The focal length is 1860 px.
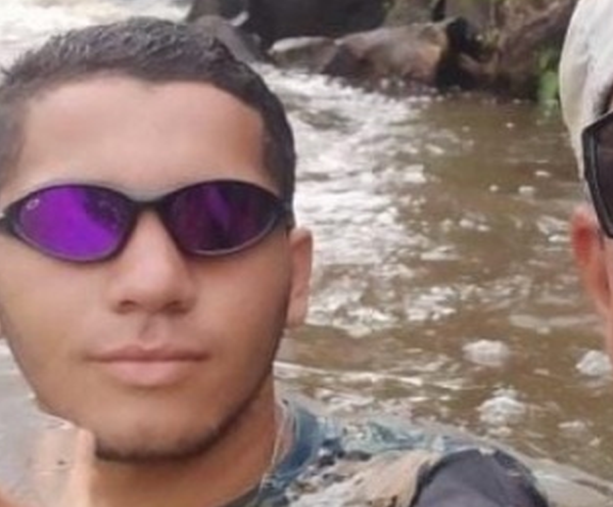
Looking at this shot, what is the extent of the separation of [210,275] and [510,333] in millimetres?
2445

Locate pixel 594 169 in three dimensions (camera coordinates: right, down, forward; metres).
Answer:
(0.26, -0.08, 1.65)

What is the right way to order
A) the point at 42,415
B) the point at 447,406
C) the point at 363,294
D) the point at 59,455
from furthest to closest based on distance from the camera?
the point at 363,294, the point at 447,406, the point at 42,415, the point at 59,455

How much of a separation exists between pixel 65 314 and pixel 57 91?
402 mm

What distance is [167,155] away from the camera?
2886 millimetres

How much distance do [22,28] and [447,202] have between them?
10.4 meters

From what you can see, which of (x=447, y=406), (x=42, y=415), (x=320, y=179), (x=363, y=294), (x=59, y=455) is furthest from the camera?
(x=320, y=179)

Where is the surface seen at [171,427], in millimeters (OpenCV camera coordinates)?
(-201, 260, 2798)

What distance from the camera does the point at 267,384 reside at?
302 cm

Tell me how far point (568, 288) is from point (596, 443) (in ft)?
5.00

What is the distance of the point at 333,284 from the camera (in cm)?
581

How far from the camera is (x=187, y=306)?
9.23 feet

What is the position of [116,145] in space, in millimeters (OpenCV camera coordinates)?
(-290, -164, 2897)

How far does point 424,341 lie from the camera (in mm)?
5118

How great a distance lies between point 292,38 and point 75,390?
12.8 m

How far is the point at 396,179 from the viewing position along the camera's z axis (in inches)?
317

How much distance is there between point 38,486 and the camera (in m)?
2.12

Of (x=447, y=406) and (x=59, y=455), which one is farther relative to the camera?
(x=447, y=406)

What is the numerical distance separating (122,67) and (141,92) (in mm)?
68

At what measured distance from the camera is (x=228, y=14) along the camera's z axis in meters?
17.0

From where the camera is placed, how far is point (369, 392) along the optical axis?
4.62 metres

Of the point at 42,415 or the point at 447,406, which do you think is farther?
the point at 447,406

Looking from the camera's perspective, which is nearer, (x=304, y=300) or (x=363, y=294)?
(x=304, y=300)
